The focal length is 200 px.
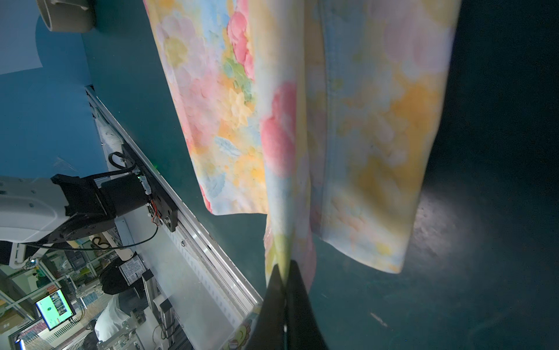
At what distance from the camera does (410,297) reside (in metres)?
0.123

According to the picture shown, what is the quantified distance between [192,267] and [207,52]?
373 millimetres

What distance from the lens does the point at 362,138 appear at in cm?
10.0

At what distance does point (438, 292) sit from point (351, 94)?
11.6cm

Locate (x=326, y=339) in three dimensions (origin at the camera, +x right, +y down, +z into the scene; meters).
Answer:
(0.044, 0.160, 0.189)

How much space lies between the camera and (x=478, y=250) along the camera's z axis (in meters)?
0.094

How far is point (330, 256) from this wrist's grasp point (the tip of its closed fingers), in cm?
7.4

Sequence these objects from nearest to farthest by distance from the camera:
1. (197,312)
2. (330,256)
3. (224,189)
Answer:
(330,256), (224,189), (197,312)

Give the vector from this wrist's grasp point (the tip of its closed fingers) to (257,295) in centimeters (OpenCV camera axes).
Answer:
(-2.8, 10.8, 15.6)

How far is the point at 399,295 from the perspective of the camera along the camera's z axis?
0.417 ft

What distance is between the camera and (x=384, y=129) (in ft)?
0.309

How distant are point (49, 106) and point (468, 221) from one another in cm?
75.3

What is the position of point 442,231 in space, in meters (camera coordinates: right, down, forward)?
(0.084, 0.034, 0.101)

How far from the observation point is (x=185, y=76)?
0.525ft

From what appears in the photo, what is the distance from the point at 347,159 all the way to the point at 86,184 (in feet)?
1.346

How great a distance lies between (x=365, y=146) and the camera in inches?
3.97

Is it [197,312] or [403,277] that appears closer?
[403,277]

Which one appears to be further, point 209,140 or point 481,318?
point 209,140

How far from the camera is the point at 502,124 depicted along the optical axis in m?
0.077

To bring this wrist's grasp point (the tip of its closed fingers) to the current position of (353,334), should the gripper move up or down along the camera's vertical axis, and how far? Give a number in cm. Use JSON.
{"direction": "down", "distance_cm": 8.4}

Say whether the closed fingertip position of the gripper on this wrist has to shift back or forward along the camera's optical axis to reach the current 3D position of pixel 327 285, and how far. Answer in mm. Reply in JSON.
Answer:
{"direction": "forward", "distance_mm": 72}

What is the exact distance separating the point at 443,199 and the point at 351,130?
0.180 ft

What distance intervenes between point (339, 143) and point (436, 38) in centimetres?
5.5

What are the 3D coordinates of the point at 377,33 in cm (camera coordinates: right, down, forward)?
(4.2, -5.2, 8.4)

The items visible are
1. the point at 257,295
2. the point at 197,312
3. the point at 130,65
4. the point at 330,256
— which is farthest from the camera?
the point at 197,312

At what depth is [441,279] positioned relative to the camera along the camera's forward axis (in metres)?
0.109
